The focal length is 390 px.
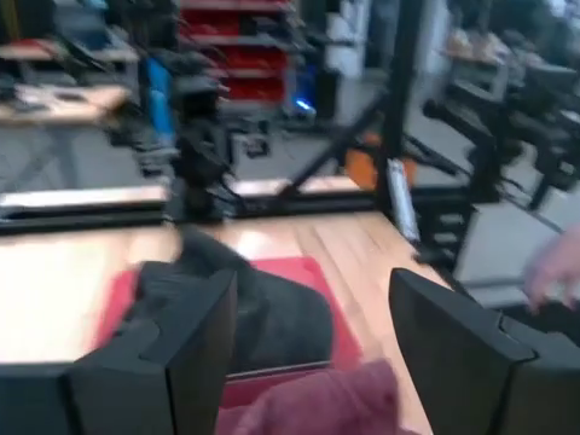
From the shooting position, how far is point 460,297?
8.5cm

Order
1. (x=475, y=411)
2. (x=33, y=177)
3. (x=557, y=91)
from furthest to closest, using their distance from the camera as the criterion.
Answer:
(x=33, y=177) > (x=557, y=91) > (x=475, y=411)

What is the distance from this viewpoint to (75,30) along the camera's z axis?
3.239m

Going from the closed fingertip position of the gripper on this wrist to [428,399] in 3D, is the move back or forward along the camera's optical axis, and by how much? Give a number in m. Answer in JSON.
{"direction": "back", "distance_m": 0.024}

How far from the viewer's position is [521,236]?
98.36 inches

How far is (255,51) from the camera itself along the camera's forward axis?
3.719 metres

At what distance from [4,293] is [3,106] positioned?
1629mm

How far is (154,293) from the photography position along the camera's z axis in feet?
1.260

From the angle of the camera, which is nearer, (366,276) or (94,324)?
(94,324)

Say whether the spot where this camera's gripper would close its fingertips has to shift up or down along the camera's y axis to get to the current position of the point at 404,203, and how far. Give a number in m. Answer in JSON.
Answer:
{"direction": "up", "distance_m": 0.046}

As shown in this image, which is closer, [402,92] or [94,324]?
[94,324]

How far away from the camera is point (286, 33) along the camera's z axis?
11.679 feet

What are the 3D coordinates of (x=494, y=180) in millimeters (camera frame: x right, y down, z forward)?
(441, -79, 851)

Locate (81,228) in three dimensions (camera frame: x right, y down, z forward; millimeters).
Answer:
(-377, 21, 694)

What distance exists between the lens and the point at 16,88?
1.849 metres

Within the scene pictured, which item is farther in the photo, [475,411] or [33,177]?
[33,177]

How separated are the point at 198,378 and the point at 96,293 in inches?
21.31

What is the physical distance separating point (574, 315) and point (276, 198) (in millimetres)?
656

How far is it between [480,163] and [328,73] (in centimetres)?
294.3

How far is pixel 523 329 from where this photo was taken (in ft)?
0.228

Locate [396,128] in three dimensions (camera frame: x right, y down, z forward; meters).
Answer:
(0.197, -0.164, 0.728)

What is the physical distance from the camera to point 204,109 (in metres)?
0.522

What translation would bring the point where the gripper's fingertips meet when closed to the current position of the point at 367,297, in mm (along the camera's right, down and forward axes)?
(103, 94, 449)

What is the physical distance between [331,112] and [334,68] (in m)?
0.394

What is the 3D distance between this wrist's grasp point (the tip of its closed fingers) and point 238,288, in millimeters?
304

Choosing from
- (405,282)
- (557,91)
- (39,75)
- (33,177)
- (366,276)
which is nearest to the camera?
(405,282)

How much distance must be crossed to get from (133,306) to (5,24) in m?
4.148
